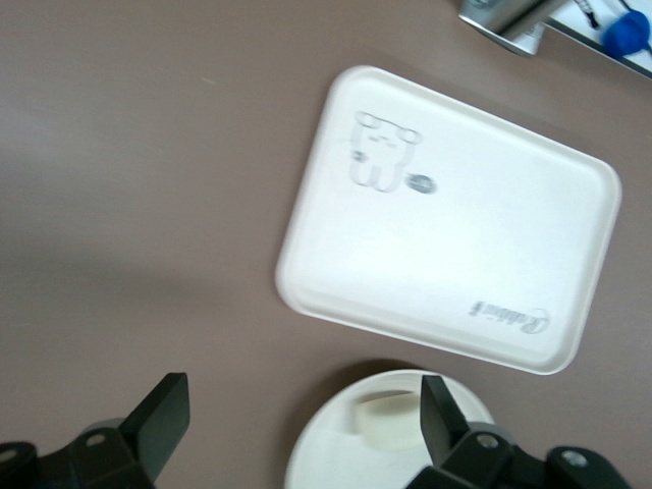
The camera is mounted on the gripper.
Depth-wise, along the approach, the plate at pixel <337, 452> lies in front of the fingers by 174 mm.
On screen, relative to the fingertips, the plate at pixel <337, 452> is lower.
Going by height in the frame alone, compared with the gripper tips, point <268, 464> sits lower.
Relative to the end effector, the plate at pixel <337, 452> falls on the right.
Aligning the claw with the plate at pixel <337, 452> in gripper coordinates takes 18 mm right and 135 mm down.
